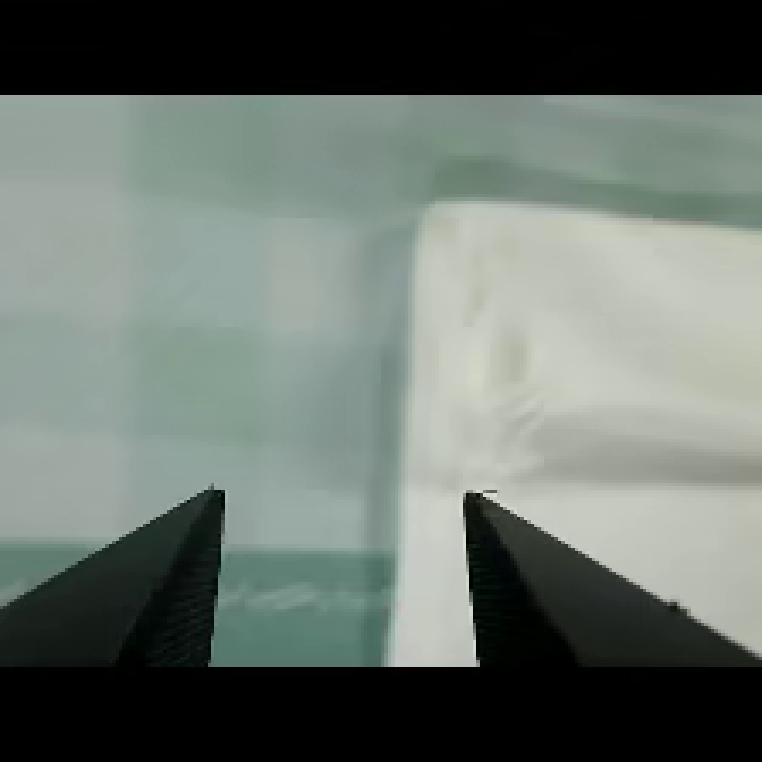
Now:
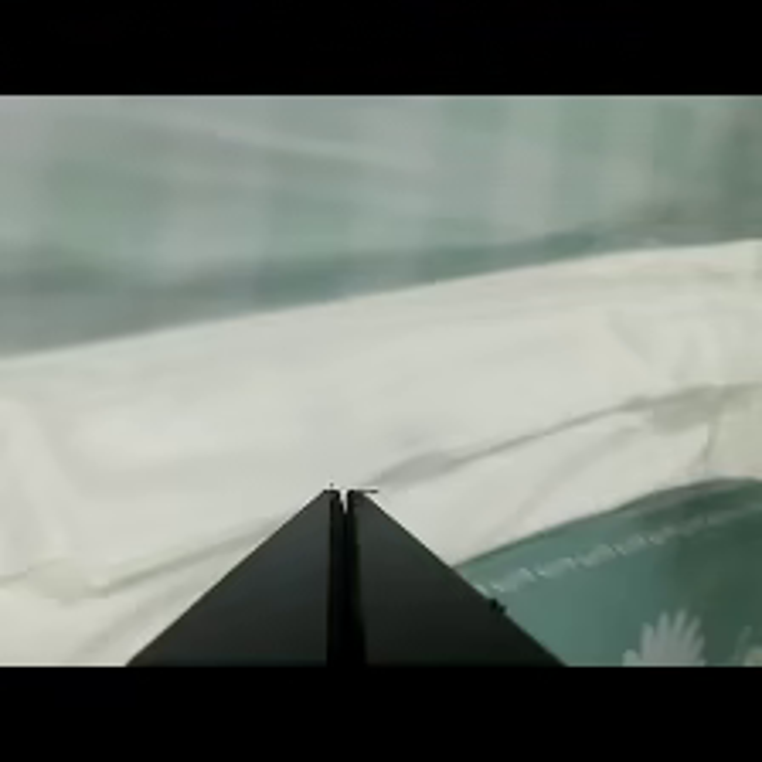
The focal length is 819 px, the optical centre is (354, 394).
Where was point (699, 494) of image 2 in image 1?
out of view
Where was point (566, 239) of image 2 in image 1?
out of view
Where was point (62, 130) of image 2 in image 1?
[704, 129]
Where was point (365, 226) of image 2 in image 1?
out of view
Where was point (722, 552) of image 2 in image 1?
out of view
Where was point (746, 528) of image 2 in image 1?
out of view
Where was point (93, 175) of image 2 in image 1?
[717, 168]
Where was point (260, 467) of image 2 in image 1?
out of view
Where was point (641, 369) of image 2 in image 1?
out of view
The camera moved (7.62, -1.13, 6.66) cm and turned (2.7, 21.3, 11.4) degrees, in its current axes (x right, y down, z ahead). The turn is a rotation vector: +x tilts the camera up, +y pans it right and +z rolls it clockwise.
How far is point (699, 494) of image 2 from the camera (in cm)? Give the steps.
Match in image 1: out of view, so can't triangulate
Depth by eye ≈ 51.1 cm
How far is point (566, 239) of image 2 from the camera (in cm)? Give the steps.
Match in image 1: out of view, so can't triangulate
Depth by eye ≈ 39.0 cm
